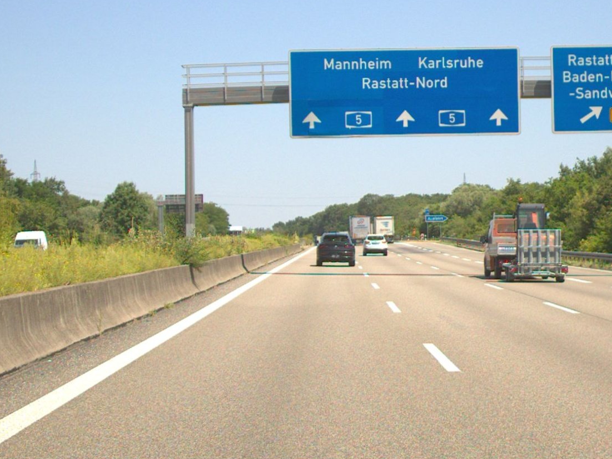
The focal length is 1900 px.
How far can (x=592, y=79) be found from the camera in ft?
250

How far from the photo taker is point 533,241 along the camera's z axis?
68.9 metres

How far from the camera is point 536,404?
17470 millimetres

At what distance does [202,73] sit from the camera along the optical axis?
77.1 m

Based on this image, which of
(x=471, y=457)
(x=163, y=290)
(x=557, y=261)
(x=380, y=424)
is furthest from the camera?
(x=557, y=261)

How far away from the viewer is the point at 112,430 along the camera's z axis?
49.0ft

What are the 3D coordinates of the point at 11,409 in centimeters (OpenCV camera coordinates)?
(-255, 155, 1664)

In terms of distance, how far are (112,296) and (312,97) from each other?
1857 inches

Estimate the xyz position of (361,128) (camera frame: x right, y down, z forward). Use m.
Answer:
(2.22, -4.05, 76.48)

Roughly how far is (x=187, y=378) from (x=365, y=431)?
213 inches

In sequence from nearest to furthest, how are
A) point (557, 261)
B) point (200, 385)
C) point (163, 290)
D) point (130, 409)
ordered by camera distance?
point (130, 409) → point (200, 385) → point (163, 290) → point (557, 261)

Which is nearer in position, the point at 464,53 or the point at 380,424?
the point at 380,424

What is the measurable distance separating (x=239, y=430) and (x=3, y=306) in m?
6.27

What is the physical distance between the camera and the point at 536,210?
65.7 metres

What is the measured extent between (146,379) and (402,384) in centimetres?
270

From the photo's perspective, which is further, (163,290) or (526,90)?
(526,90)

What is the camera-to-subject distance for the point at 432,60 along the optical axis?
76.5m

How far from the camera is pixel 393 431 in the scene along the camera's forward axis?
1515cm

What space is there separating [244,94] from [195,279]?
3213 cm

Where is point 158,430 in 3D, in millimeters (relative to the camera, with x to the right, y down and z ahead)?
(-1155, 1568, 14972)

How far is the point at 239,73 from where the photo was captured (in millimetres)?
77612

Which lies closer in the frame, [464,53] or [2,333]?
[2,333]

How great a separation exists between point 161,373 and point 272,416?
4.94m
